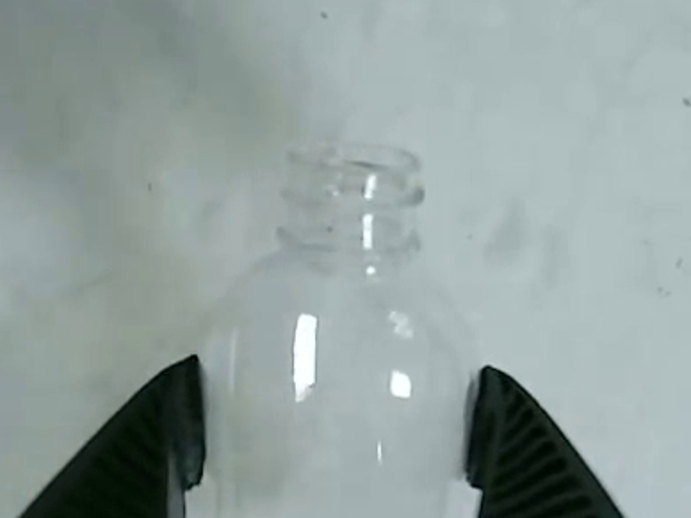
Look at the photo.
### Can you tell how far the point at (581,13) is from the camera? I need it in centimetres. Number only.
17.4

### Tell me the distance between the camera and the point at (305,134). I need it in centimetres. Number only.
16.8

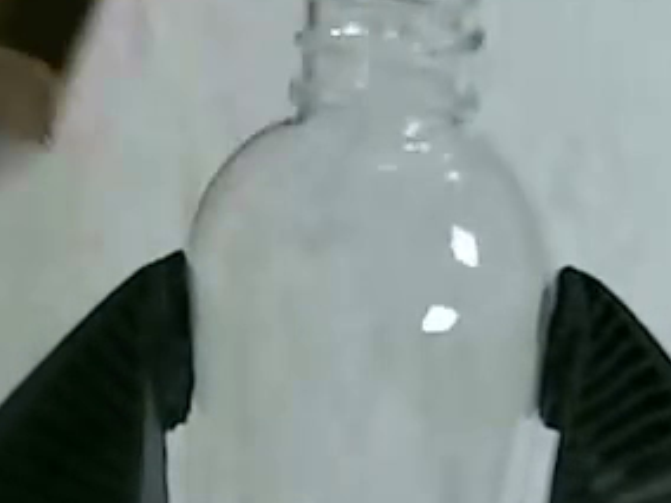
### Can you tell how far the point at (589,322) is from the camera? I need it in centimetres. Number only.
12.6

### Tell me the distance between the camera and the point at (46,428). I need it in centimetres. Number only.
10.7

